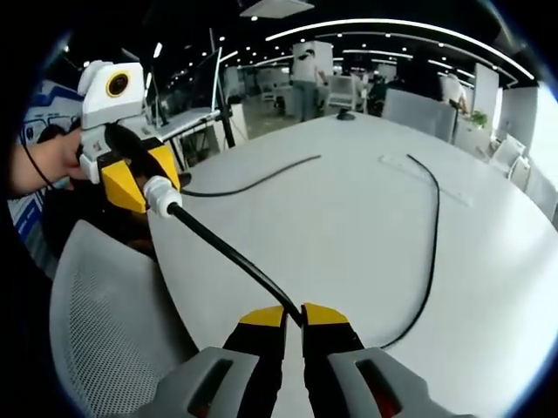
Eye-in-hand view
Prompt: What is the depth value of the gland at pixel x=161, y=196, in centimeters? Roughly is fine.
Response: 9 cm

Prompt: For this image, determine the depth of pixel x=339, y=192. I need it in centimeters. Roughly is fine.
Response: 37 cm

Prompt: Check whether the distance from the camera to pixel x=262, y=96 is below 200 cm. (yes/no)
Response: no

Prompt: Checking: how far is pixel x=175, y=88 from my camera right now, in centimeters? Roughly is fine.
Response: 289 cm

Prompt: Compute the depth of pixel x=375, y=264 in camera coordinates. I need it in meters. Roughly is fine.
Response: 0.24 m

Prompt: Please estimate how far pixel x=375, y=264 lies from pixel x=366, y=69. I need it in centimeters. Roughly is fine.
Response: 388 cm

